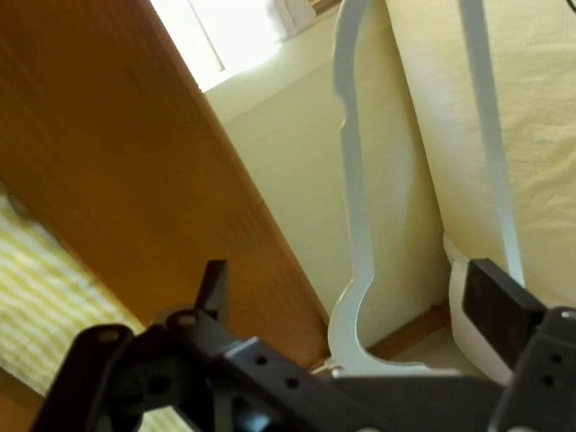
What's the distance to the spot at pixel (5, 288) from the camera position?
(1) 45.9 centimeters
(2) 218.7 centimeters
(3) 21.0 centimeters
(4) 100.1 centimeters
3
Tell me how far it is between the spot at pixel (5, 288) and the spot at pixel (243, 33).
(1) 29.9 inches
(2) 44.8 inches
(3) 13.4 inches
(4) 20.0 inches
2
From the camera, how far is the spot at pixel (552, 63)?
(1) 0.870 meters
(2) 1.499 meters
1
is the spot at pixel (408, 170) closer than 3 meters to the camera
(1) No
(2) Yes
2
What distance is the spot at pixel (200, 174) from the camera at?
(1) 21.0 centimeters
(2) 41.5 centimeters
1
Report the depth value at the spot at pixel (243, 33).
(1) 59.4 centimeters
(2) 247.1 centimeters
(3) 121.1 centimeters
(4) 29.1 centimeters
3
